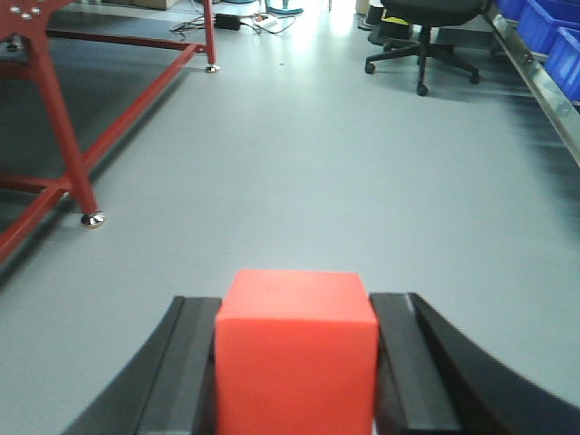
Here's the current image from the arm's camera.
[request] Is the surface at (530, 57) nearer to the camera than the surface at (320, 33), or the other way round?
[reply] The surface at (530, 57).
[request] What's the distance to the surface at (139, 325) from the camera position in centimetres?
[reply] About 123 cm.
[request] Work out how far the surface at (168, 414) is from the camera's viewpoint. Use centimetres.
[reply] About 7 cm.
